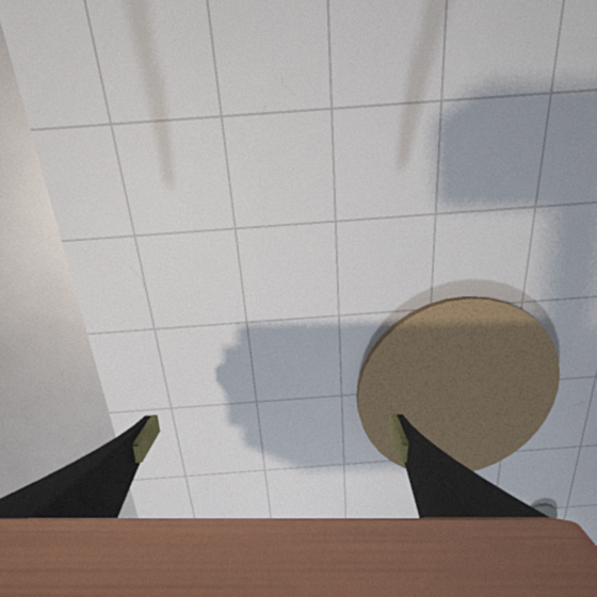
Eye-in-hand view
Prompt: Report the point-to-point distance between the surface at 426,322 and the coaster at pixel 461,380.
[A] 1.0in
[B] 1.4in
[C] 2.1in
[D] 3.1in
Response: [B]

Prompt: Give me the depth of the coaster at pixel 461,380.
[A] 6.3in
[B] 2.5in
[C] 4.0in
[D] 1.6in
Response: [A]

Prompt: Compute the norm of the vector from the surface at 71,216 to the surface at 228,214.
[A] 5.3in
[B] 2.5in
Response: [B]

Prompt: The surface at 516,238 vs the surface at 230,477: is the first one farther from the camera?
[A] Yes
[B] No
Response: [B]

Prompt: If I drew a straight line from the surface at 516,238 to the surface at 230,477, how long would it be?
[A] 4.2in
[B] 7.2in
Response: [B]

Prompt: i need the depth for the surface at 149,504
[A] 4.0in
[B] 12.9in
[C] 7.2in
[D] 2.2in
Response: [C]

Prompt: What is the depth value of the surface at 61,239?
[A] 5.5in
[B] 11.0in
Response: [A]

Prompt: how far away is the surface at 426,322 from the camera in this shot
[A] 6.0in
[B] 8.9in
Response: [A]

